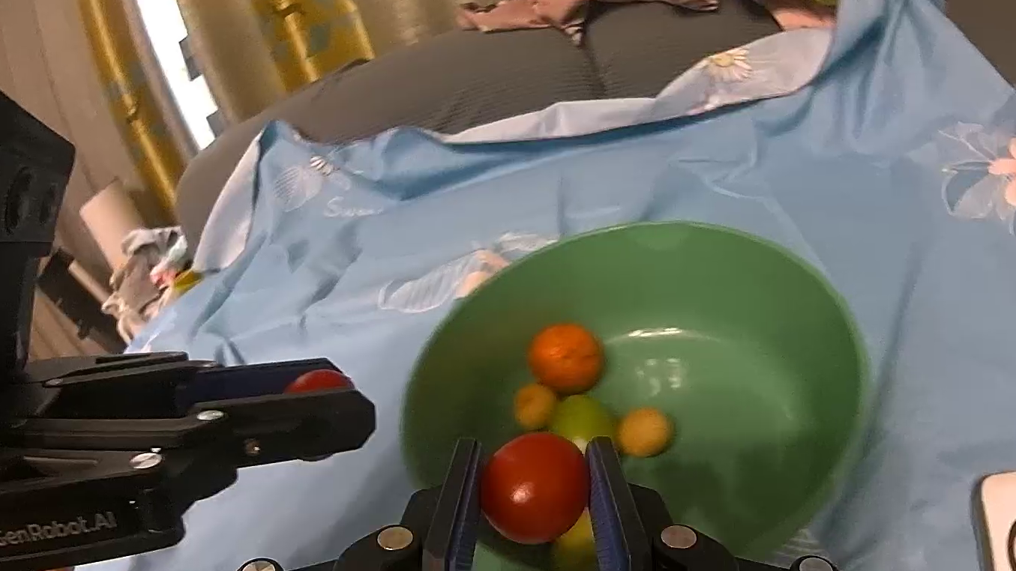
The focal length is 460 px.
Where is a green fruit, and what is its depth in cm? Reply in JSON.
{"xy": [580, 418], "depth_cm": 22.9}
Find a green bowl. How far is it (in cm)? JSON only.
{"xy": [717, 330], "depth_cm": 25.8}
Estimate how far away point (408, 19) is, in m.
0.83
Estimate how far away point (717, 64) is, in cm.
45.5
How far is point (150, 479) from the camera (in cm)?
6.2
